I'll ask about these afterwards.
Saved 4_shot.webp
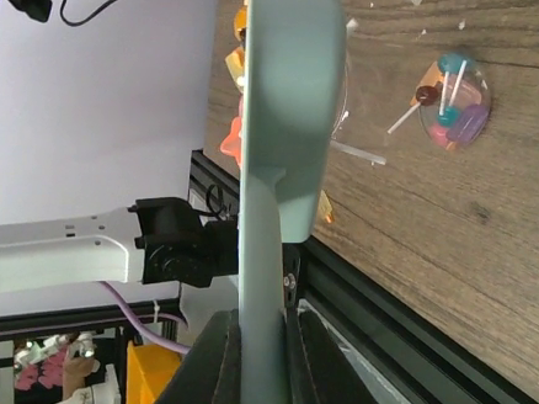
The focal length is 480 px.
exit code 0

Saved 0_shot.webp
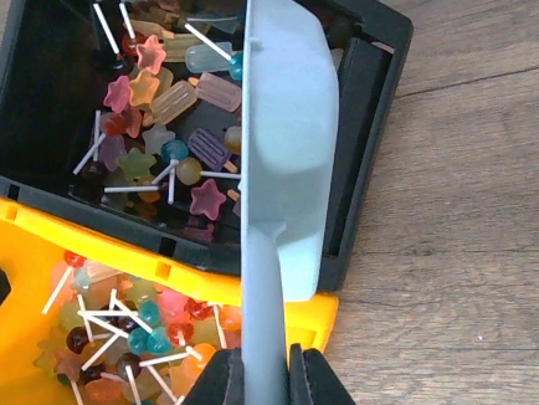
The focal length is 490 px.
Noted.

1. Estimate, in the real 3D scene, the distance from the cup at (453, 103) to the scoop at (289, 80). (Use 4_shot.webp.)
about 22.1cm
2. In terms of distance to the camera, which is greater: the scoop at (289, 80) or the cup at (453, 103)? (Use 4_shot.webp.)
the cup
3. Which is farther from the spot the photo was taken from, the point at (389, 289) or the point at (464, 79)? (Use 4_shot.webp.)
the point at (389, 289)
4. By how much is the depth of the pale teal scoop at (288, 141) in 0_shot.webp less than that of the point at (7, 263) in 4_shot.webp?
29.9cm
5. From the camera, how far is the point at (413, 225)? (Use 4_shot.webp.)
about 35.4cm
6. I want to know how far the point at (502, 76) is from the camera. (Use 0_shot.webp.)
about 21.7cm
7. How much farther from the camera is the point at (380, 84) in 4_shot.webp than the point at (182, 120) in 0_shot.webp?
10.3cm
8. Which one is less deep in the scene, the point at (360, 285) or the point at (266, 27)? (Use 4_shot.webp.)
the point at (266, 27)
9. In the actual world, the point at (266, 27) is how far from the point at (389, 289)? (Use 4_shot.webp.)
about 31.2cm
